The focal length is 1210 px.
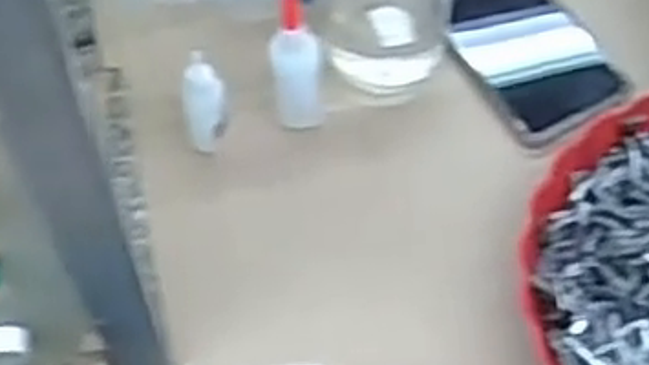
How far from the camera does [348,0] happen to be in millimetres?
740

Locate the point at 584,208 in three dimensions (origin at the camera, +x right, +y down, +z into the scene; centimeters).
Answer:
(14.3, 1.5, 67.0)

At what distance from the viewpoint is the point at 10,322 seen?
23.66 inches

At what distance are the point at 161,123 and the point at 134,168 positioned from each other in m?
0.034

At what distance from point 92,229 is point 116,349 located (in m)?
0.107

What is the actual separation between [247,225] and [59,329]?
15.9 cm

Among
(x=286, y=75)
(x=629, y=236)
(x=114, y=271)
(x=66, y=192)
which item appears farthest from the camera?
(x=286, y=75)

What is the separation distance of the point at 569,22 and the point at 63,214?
434 millimetres

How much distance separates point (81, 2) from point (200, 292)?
23.7 cm

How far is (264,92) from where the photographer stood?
0.769 m

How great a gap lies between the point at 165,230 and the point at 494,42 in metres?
0.275

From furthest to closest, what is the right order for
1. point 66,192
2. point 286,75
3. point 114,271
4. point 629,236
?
point 286,75, point 629,236, point 114,271, point 66,192

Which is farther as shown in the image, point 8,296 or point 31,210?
point 8,296

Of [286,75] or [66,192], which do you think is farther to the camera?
[286,75]

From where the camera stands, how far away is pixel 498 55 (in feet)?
2.738

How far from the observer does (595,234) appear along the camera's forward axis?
65.8 cm

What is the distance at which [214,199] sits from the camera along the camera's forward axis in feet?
2.436

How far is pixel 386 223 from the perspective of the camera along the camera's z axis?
0.741 m

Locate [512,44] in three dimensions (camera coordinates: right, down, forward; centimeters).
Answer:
(13.0, -9.5, 83.9)

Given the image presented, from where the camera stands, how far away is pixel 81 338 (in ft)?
2.125

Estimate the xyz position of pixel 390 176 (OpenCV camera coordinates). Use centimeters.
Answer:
(4.1, -0.4, 75.2)

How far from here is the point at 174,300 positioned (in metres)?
0.706

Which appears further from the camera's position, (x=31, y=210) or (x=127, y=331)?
(x=127, y=331)
